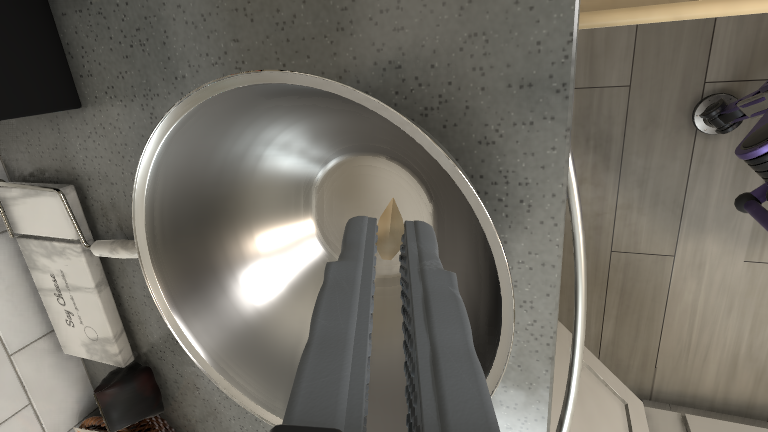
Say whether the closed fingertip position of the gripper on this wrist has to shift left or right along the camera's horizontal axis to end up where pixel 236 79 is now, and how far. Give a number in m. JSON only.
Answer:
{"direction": "left", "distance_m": 0.080}

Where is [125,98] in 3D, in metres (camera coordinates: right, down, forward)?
(-0.253, -0.115, 0.428)

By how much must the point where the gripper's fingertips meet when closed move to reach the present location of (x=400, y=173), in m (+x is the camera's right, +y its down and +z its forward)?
(0.011, -0.043, 0.183)

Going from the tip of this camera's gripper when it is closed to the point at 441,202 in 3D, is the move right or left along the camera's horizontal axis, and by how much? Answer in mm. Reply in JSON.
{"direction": "right", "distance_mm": 42}

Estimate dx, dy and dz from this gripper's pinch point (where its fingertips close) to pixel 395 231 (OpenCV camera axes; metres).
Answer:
(0.002, -0.003, -0.004)

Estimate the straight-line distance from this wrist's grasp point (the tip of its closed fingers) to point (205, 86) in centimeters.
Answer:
14.7

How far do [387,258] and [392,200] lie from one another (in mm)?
24

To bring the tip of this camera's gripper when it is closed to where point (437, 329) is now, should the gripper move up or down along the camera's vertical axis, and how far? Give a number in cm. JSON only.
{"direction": "down", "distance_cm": 1.8}

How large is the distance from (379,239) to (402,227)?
10 mm

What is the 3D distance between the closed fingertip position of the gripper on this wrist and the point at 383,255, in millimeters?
7

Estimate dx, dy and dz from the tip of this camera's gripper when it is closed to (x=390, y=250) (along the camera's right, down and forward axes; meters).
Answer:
(0.001, 0.005, 0.001)

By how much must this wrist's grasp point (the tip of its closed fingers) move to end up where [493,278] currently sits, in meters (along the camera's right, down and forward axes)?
(0.068, 0.031, 0.112)

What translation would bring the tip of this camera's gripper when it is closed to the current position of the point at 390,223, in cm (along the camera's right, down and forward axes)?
(0.1, -0.6, -0.3)

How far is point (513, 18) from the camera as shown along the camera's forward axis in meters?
0.285

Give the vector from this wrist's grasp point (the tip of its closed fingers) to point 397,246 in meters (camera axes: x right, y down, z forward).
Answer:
(0.003, 0.003, -0.001)

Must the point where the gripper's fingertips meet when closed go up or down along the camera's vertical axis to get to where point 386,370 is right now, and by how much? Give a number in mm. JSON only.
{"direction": "down", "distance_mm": 116}

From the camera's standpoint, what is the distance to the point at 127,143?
0.449m

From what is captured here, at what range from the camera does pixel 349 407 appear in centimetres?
8.0

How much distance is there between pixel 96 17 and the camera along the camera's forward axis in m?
0.405
